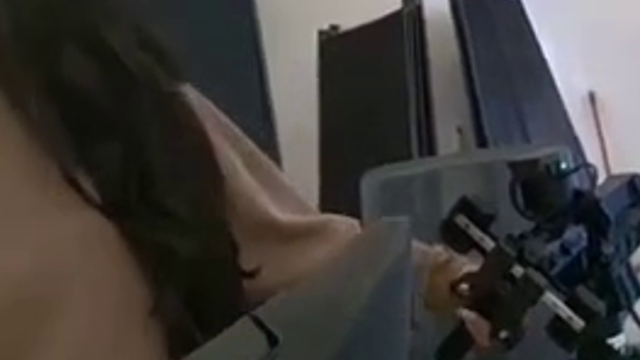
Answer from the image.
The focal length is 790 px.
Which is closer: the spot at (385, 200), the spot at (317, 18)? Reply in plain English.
The spot at (385, 200) is nearer.
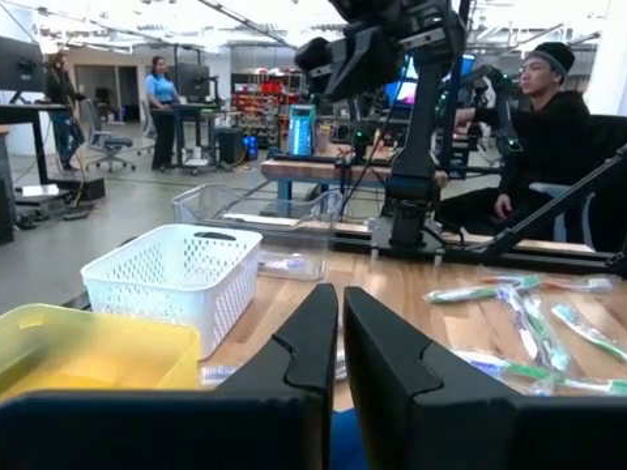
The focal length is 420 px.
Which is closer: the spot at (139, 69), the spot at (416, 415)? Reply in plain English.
The spot at (416, 415) is nearer.
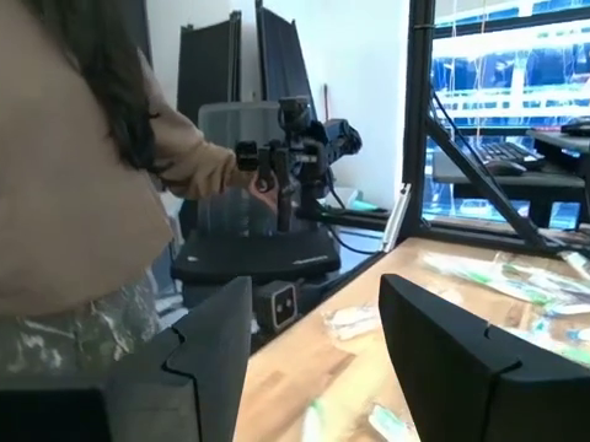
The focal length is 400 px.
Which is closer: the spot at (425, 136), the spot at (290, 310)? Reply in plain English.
The spot at (290, 310) is nearer.
